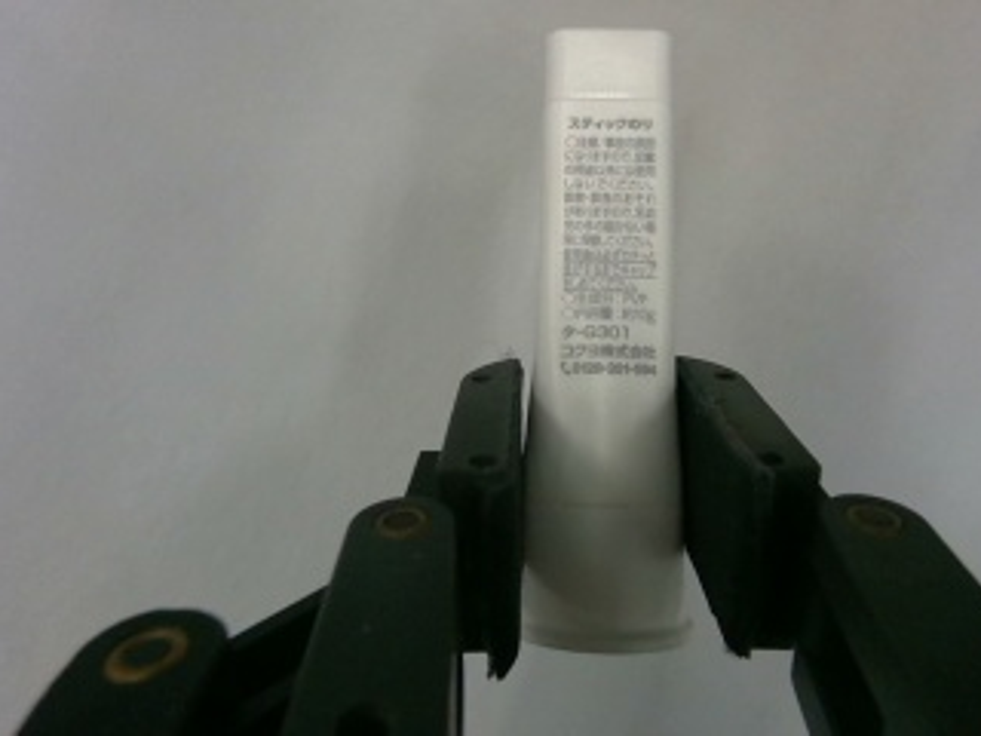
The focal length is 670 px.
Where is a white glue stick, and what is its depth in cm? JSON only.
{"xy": [602, 516], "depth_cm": 7.7}
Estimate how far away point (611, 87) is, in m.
0.08
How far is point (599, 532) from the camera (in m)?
0.08
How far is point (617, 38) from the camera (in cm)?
8.5
